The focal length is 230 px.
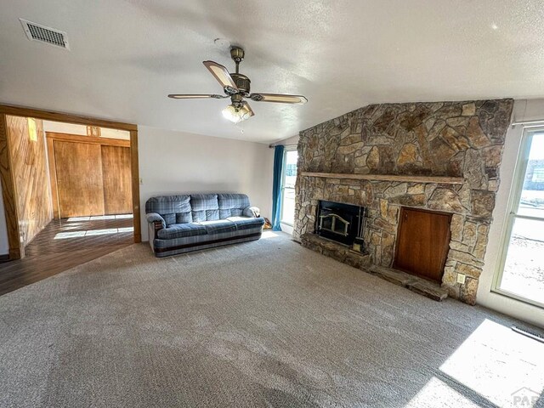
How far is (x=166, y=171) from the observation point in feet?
15.9

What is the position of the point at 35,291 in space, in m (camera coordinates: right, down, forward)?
(-2.74, 1.01, 2.68)

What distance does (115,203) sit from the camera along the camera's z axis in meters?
6.90

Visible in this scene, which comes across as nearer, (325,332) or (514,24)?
(514,24)

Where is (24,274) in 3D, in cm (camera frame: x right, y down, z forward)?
(-332, 94, 310)

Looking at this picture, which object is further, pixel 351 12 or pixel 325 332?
pixel 325 332

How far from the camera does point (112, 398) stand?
4.91 feet

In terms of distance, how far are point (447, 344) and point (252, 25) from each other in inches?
129

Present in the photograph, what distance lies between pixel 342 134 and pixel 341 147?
0.23 meters

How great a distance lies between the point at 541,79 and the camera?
2088 millimetres

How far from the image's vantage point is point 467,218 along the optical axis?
9.46ft

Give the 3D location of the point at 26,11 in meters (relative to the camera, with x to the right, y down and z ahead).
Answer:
(-1.85, -1.45, 1.75)

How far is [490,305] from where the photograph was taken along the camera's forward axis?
278 centimetres

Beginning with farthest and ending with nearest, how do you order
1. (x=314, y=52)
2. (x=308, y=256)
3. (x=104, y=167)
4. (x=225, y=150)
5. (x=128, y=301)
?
1. (x=104, y=167)
2. (x=225, y=150)
3. (x=308, y=256)
4. (x=128, y=301)
5. (x=314, y=52)

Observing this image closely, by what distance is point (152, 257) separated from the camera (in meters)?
3.85

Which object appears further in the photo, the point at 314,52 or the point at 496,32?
the point at 314,52

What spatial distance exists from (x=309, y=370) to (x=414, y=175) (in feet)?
9.28

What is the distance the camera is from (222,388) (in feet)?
5.30

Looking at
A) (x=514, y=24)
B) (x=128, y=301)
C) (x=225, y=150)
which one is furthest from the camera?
(x=225, y=150)

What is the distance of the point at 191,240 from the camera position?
13.6 feet

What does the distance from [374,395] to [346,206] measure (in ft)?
9.75

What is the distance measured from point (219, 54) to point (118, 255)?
3.50 meters

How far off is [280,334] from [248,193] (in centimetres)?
422
